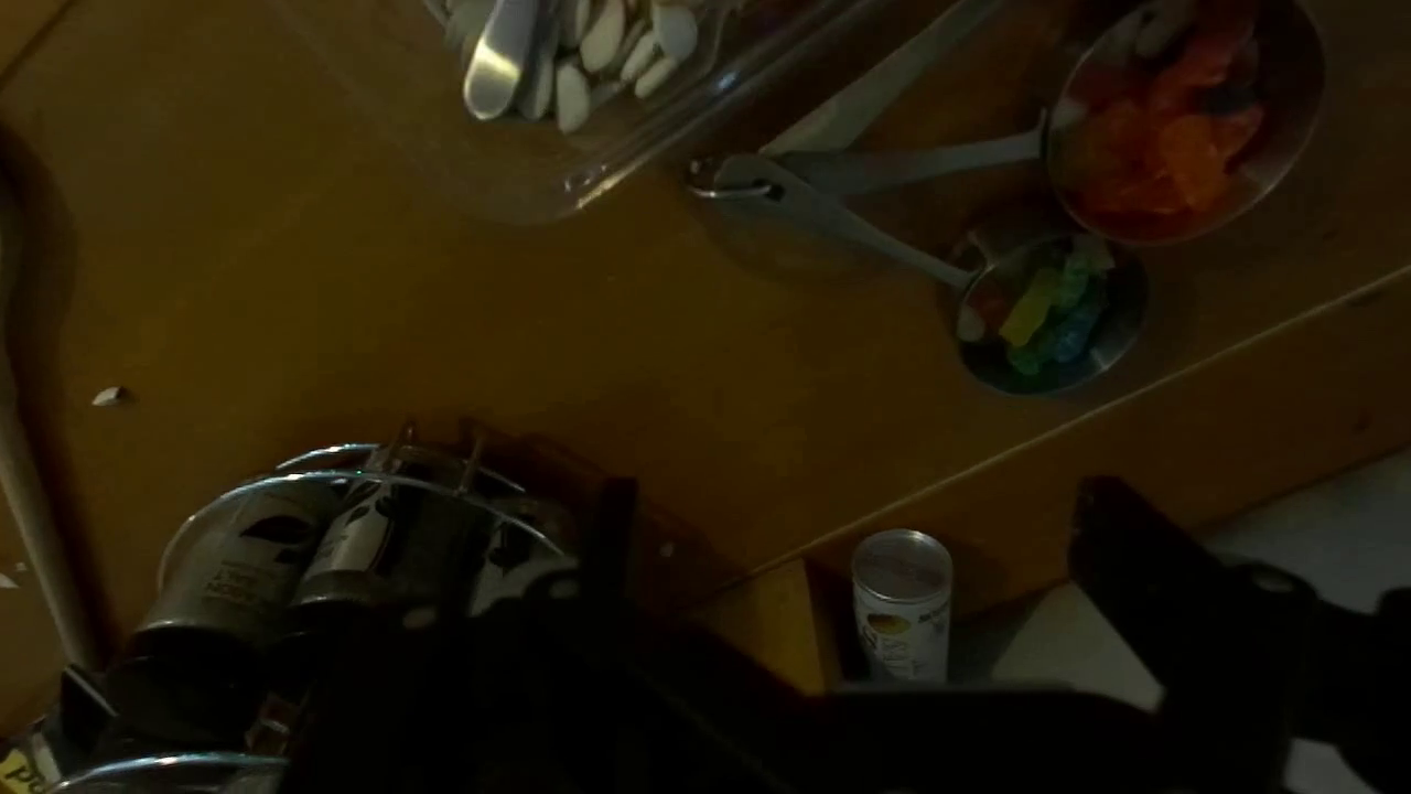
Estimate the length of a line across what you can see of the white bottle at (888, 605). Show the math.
True span ≈ 3.8 cm
Edge pixels: (853, 605), (950, 605)
Apparent span = 950 - 853 = 97 px
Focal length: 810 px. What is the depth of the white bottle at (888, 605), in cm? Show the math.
Distance = focal length · true span / apparent span = 810 · 3.8 / 97 = 31.7 cm
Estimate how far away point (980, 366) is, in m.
0.277
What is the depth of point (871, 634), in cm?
33.2
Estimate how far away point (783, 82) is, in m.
0.237
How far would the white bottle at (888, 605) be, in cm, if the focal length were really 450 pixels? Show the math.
Distance = focal length · true span / apparent span = 450 · 3.8 / 97 = 17.6 cm
